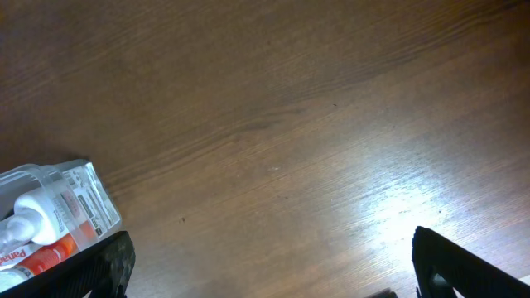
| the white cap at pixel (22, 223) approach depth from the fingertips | 14.1 cm |
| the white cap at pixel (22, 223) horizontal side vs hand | left |
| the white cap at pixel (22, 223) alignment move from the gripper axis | 24.5 cm left; 11.2 cm down |
